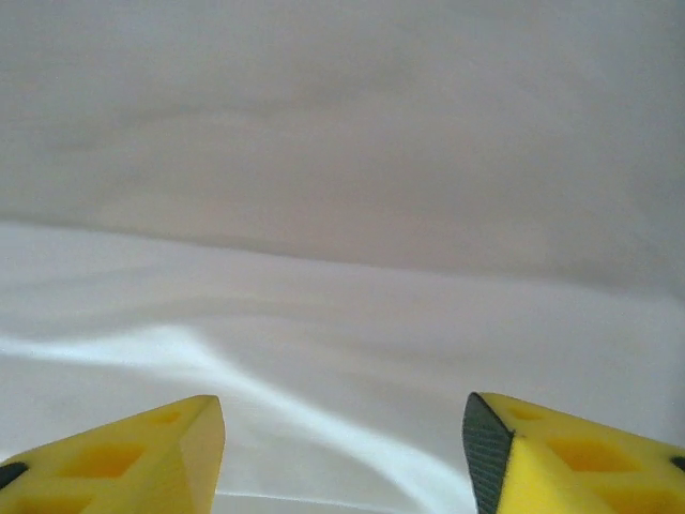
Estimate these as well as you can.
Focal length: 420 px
Operator: Give me the depth of the t-shirt located at (343, 353). Report lengths in cm.
Robot: 18.9
